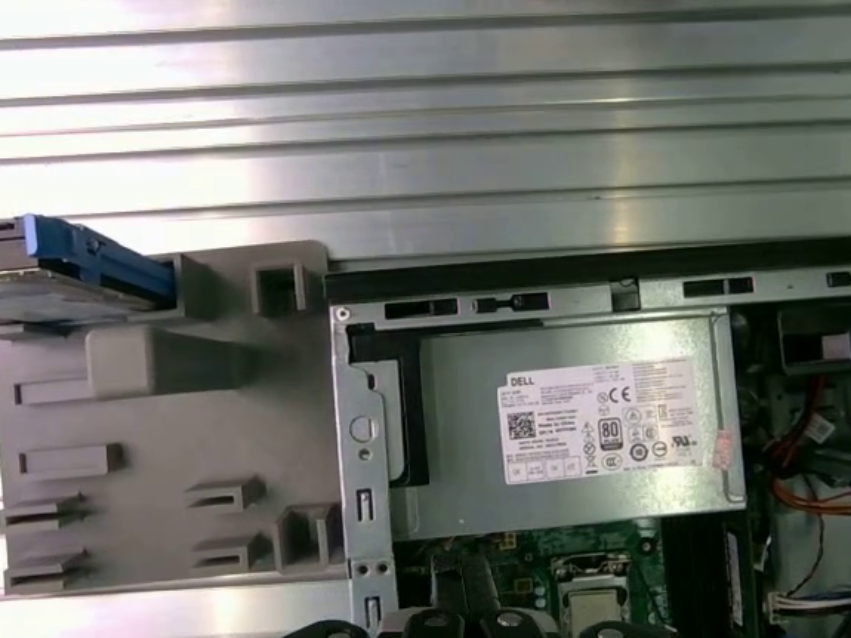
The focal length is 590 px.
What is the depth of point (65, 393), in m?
0.360
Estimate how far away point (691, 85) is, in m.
0.392
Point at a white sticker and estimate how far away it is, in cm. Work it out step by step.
Pixel: (601, 419)
Edges: (500, 430), (696, 411)
Size in the image = sqrt((696 - 500)**2 + (430 - 411)**2) = 197 px
True size ~ 7.6 cm
Distance from the camera = focal length * true size / size in the image = 590 * 7.6 / 197 = 22.8 cm
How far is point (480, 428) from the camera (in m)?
0.223
